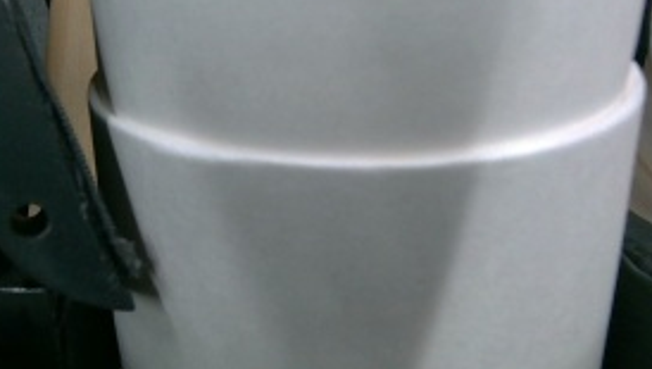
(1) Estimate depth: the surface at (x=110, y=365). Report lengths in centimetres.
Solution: 7.7 cm
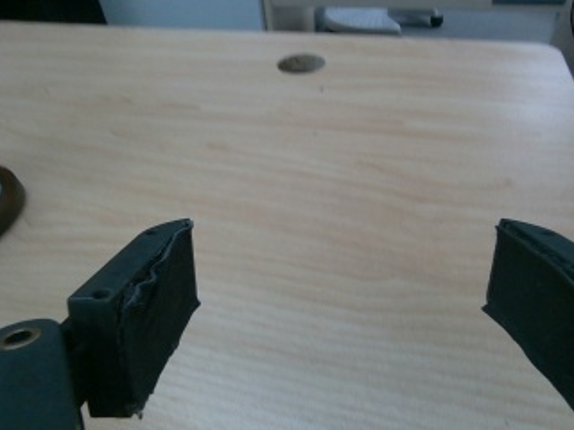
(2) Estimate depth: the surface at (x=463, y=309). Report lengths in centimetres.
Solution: 17.6 cm
